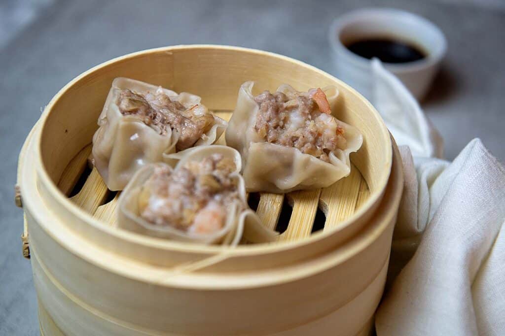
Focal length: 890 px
### What's the distance from my viewpoint to the white ceramic bowl (centimeters)?
60.0 cm

### Check: the spot at pixel 194,284 nearer than 10 cm to camera?
No

### what is distance of the spot at pixel 423,208 to the camera
Report lengths in centimeters.
36.1 cm

### If I drew a straight line from the white ceramic bowl near 391,30 to the spot at pixel 161,5, how long would it be (centimeters)?
20.0 cm

